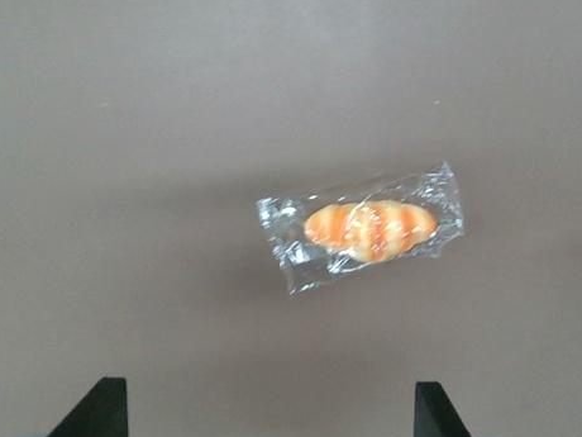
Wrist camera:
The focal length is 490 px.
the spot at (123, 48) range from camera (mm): 483
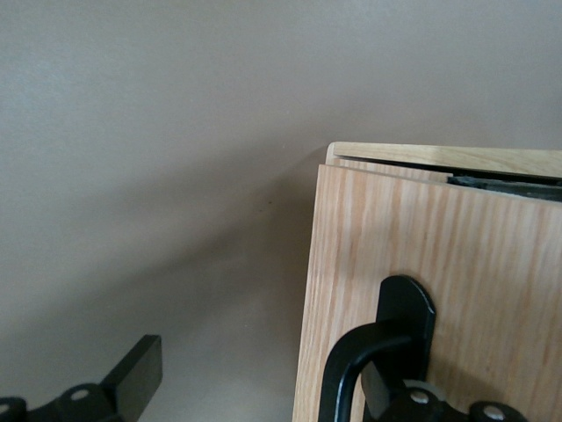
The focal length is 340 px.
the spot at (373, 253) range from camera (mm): 178
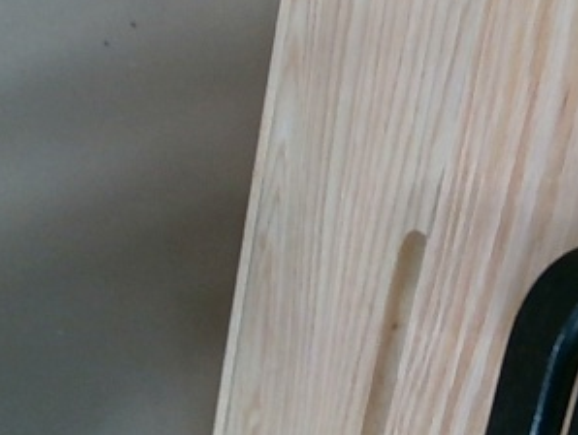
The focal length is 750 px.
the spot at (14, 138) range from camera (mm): 327
